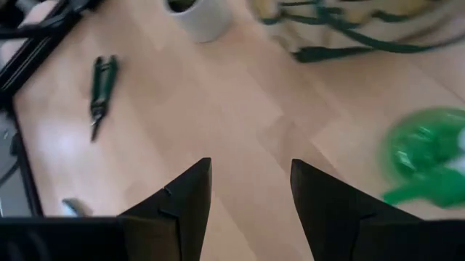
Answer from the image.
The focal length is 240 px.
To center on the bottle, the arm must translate right.
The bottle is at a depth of 23.1cm.
